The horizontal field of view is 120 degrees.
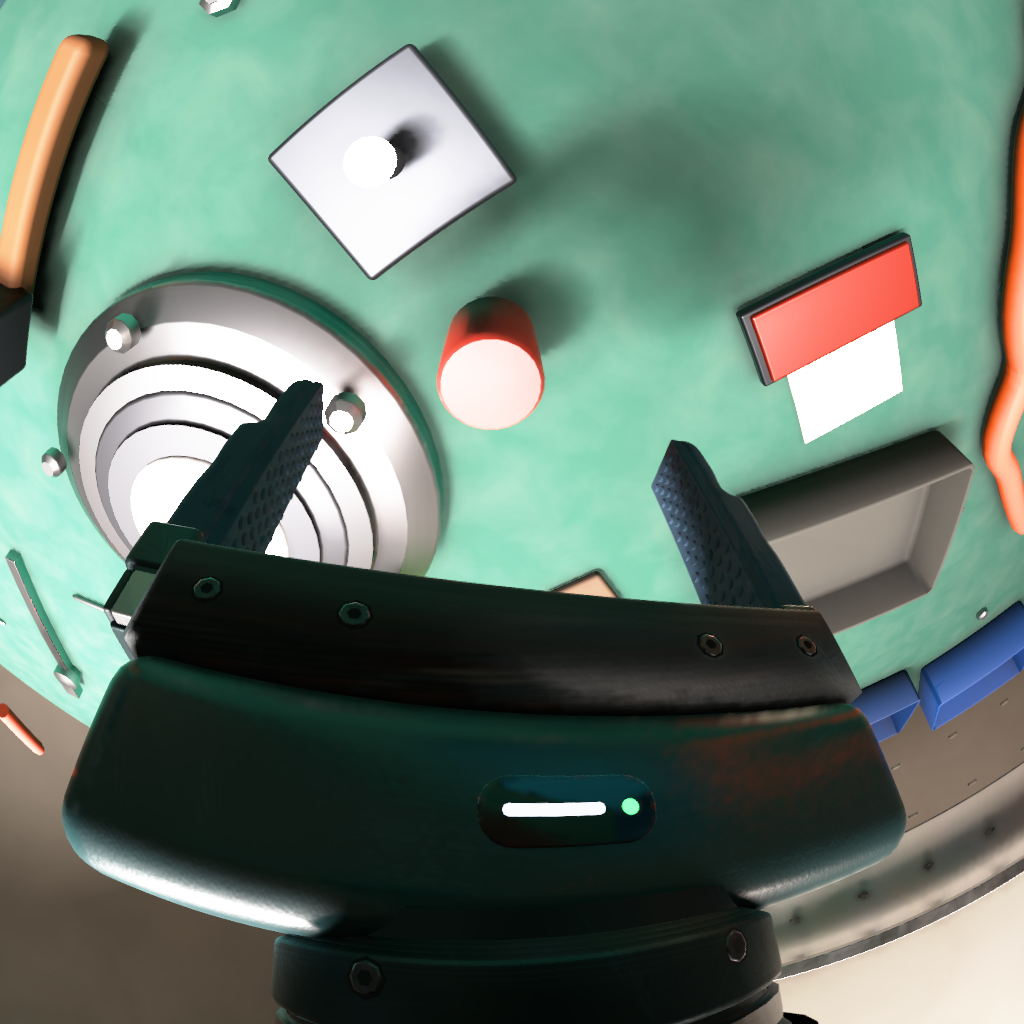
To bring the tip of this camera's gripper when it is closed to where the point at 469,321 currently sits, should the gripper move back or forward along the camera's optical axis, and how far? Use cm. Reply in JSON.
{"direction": "forward", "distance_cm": 5.4}

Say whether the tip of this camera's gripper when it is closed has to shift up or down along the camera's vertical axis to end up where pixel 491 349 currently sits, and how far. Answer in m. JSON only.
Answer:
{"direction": "up", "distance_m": 0.041}

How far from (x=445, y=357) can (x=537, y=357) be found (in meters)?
0.038

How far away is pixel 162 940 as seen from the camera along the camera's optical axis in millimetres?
1077

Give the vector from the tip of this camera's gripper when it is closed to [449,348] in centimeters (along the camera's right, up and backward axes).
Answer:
(-2.2, 4.3, -4.2)

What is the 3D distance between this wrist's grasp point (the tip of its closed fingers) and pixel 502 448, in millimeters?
141

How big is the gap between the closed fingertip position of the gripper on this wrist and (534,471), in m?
0.153

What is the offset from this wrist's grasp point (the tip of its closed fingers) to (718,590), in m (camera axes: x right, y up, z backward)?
(0.056, -0.044, 0.035)

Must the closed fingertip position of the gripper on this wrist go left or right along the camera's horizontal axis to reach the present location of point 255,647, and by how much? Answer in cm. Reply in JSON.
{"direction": "left", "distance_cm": 2.6}

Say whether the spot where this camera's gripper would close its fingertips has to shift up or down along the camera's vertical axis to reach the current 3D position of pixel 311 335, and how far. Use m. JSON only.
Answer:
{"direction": "up", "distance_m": 0.063}

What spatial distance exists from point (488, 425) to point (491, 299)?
0.069m

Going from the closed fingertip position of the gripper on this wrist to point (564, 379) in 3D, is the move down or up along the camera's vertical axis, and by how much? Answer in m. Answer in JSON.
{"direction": "up", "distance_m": 0.049}

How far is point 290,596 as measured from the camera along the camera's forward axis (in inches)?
2.30

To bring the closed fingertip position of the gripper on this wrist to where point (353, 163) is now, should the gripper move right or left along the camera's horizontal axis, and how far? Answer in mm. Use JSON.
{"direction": "left", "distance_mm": 53}

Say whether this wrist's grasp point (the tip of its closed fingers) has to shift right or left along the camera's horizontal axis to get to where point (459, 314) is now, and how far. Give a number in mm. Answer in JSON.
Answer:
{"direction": "left", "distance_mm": 22}

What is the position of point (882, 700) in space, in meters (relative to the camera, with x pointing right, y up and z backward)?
(0.538, -0.274, -0.531)

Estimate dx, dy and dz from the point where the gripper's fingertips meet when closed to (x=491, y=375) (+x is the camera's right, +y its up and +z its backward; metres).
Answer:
(-0.004, 0.032, -0.046)

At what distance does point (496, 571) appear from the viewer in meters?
0.360

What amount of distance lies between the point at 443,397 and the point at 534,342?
4.7 centimetres

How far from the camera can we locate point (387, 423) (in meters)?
0.250
